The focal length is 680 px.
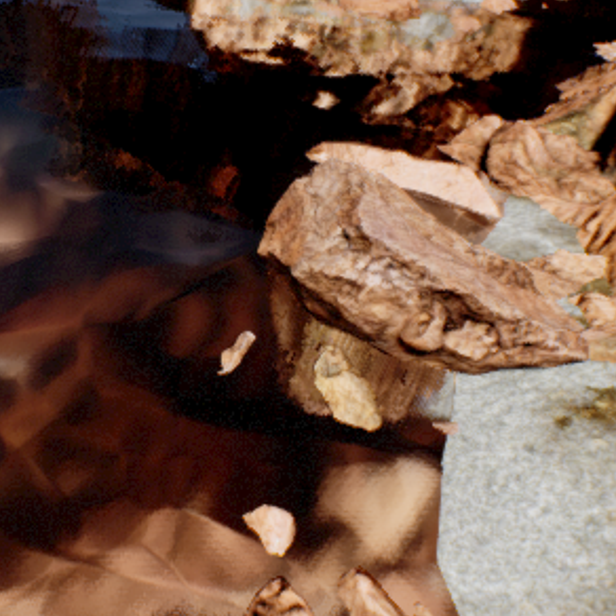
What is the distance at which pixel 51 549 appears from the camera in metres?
7.68

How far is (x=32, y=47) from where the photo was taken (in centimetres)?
1948

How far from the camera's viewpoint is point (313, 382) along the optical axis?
36.1 ft

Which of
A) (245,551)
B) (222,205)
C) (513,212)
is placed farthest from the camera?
(513,212)

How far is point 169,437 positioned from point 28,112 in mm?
10730

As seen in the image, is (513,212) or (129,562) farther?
(513,212)

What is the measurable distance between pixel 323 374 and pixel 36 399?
443cm

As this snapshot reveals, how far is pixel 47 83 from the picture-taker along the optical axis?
17.6 m

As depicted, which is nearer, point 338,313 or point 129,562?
point 129,562

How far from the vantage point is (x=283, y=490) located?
9.25 m

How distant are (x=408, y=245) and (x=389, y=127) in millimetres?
10280

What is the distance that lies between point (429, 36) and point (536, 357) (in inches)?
892

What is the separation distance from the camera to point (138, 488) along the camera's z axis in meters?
8.62

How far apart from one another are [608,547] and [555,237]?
8.43 meters

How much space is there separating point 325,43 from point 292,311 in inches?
689

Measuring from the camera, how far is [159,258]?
1248 centimetres

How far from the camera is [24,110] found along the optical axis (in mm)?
15972

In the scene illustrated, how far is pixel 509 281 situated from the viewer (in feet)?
46.7

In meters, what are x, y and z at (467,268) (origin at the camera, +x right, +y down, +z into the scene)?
(2.52, -0.70, 11.60)

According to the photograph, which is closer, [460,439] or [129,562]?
[129,562]

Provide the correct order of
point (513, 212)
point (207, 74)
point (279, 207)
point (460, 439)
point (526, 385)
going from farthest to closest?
point (207, 74) → point (513, 212) → point (279, 207) → point (526, 385) → point (460, 439)

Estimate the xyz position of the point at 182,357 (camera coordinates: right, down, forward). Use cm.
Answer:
(-203, 75, 1064)

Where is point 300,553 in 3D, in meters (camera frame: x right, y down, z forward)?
(-0.16, 2.95, 8.61)
